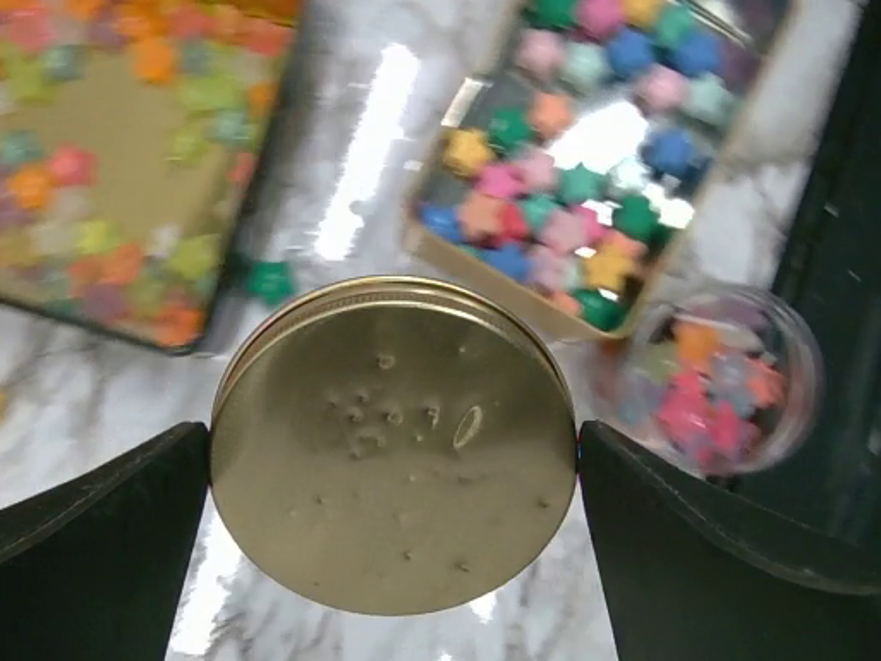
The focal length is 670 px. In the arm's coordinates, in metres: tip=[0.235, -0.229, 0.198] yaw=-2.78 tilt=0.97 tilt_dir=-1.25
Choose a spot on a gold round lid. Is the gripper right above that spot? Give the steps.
Gold round lid: at (395, 443)
Spot straight below the gripper: (393, 437)
Error right in the picture ≈ 0.000 m
Error up in the picture ≈ -0.001 m
Picture right, in the arm's axes = (cos(yaw), sin(yaw)) = (cos(-2.78), sin(-2.78)) = (-0.935, -0.354)
Picture up, in the arm's axes = (-sin(yaw), cos(yaw)) = (0.354, -0.935)
Move = error right * picture right + error up * picture up = 0.000 * (-0.935, -0.354) + (-0.001) * (0.354, -0.935) = (0.000, 0.001) m
New position = tip + move = (0.235, -0.229) + (0.000, 0.001) = (0.235, -0.228) m
Distance to move = sqrt(0.000^2 + 0.001^2) = 0.001 m
Lined up (within 0.02 m)? 0.001 < 0.02, so yes
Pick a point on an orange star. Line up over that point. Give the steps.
Orange star: at (548, 114)
Spot straight below the gripper: (393, 437)
Error right in the picture ≈ 0.077 m
Error up in the picture ≈ 0.150 m
Picture right, in the arm's axes = (cos(yaw), sin(yaw)) = (cos(-2.78), sin(-2.78)) = (-0.935, -0.354)
Picture up, in the arm's axes = (-sin(yaw), cos(yaw)) = (0.354, -0.935)
Move = error right * picture right + error up * picture up = 0.077 * (-0.935, -0.354) + 0.150 * (0.354, -0.935) = (-0.019, -0.168) m
New position = tip + move = (0.235, -0.229) + (-0.019, -0.168) = (0.216, -0.397) m
Distance to move = sqrt((-0.019)^2 + (-0.168)^2) = 0.169 m
Lined up before the move (within 0.02 m)? 0.169 >= 0.02, so no
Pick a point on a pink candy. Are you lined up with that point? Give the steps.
Pink candy: at (598, 9)
Spot straight below the gripper: (393, 437)
Error right in the picture ≈ 0.104 m
Error up in the picture ≈ 0.207 m
Picture right, in the arm's axes = (cos(yaw), sin(yaw)) = (cos(-2.78), sin(-2.78)) = (-0.935, -0.354)
Picture up, in the arm's axes = (-sin(yaw), cos(yaw)) = (0.354, -0.935)
Move = error right * picture right + error up * picture up = 0.104 * (-0.935, -0.354) + 0.207 * (0.354, -0.935) = (-0.024, -0.230) m
New position = tip + move = (0.235, -0.229) + (-0.024, -0.230) = (0.211, -0.459) m
Distance to move = sqrt((-0.024)^2 + (-0.230)^2) = 0.231 m
Lined up (within 0.02 m)? 0.231 >= 0.02, so no
